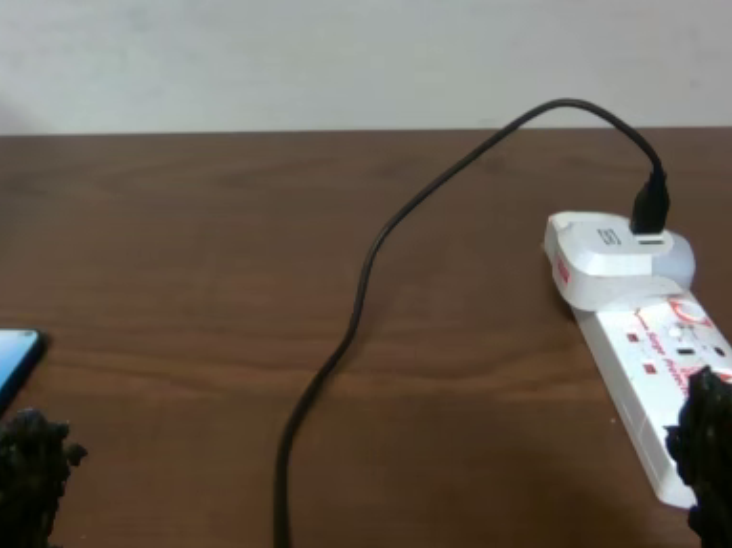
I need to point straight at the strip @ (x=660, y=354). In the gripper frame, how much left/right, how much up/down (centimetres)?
15.3 cm to the right, 11.2 cm down.

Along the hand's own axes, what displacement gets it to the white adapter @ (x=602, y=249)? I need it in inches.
5.2 in to the right, 3.0 in down, 8.7 in forward.

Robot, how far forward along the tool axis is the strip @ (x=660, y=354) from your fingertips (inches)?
Around 7.1 in.

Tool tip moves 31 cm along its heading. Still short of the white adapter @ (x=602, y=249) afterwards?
No.

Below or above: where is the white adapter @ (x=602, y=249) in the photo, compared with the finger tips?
Above.

